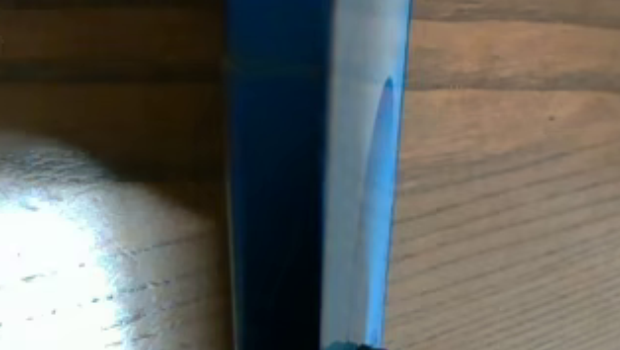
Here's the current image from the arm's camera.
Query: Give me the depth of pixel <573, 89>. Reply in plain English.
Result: By my estimate, pixel <573, 89> is 146 mm from the camera.
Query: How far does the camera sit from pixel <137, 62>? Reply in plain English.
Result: The camera sees pixel <137, 62> at a depth of 100 mm.
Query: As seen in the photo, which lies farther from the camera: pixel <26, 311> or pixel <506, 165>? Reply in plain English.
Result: Of the pair pixel <26, 311> and pixel <506, 165>, the one farther out is pixel <506, 165>.
